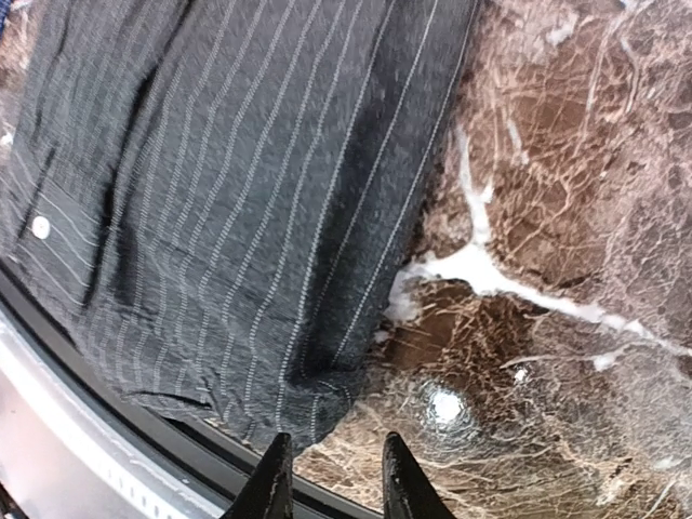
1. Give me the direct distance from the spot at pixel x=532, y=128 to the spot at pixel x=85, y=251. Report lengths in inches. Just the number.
7
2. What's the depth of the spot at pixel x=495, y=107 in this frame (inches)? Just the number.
4
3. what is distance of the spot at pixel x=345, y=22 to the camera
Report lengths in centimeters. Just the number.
9
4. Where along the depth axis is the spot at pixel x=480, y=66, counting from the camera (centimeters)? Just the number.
10
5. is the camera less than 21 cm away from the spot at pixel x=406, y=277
yes
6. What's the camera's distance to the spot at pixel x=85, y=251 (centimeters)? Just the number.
14
